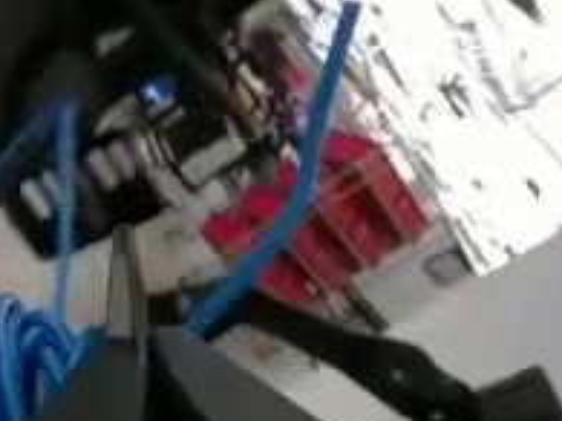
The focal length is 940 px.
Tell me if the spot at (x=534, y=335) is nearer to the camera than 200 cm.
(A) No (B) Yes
A
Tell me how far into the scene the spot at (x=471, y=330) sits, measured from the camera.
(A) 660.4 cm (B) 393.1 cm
B
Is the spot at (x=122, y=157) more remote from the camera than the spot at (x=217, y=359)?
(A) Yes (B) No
A
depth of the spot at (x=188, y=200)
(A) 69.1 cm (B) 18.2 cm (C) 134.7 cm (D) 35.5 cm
D
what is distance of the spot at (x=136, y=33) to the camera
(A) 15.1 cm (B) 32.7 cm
B
